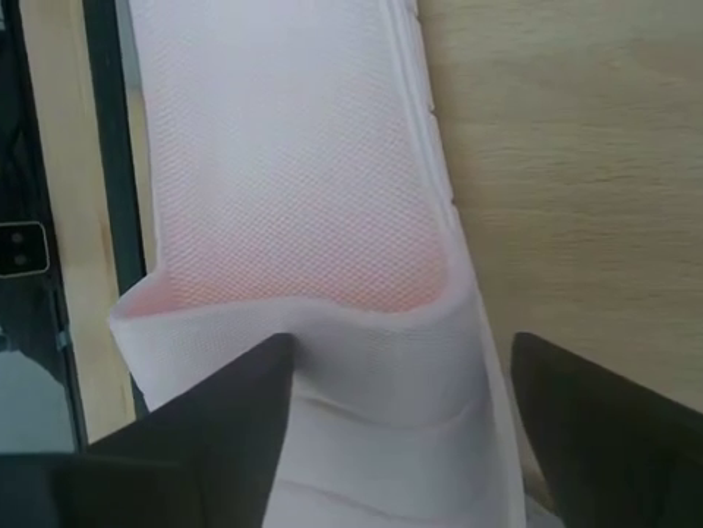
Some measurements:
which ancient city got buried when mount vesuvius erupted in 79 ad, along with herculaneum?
pompeii
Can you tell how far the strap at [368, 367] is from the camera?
Roughly 11.5 cm.
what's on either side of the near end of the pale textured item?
there's a dark gripper jaw on each side of it.
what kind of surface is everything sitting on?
it's a light surface with a wood grain look.
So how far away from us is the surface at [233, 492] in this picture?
Roughly 6.9 cm.
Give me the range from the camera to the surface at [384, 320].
Roughly 11.1 cm.
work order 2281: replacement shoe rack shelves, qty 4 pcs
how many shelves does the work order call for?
it calls for 4 pcs.
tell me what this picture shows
a close-up from a gripper camera of a pale pinkish-white textured item that looks like a slide sandal, with dark jaws around it and a glossy black object off to the left.
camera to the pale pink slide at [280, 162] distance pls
Roughly 13.1 cm.
